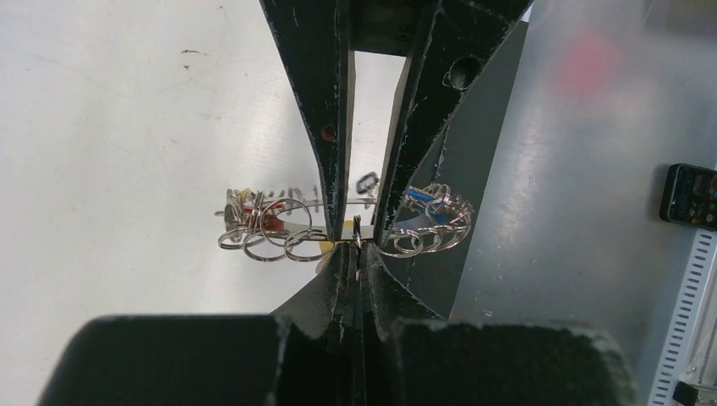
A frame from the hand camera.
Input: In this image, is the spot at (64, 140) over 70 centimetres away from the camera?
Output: no
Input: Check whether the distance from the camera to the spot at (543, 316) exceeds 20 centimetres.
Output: yes
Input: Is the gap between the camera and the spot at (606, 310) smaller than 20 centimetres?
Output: no
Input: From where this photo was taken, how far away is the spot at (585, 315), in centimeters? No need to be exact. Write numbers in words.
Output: forty-nine centimetres
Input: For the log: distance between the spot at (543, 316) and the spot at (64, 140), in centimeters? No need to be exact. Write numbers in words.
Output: fifty-nine centimetres
